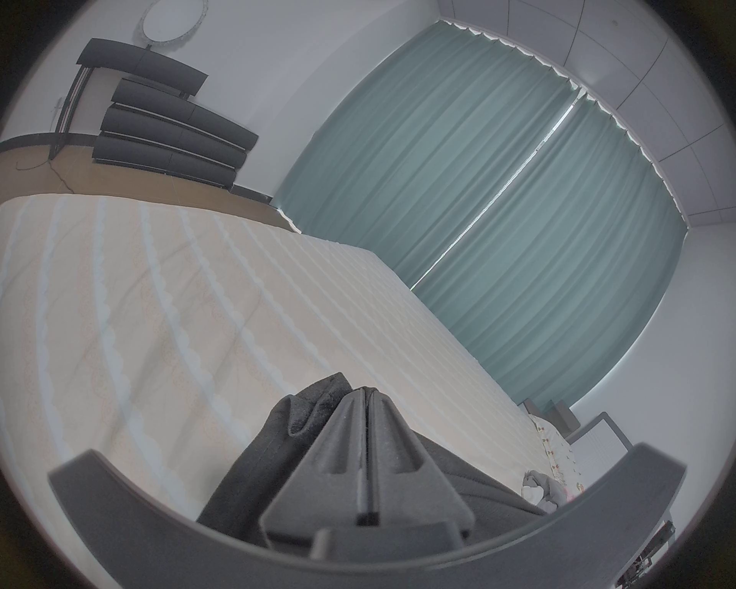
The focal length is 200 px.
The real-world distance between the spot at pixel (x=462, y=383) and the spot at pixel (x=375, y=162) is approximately 161.7 centimetres.
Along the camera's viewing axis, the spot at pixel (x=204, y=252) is 25.9 centimetres out.
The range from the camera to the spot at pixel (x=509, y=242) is 113.0 centimetres.
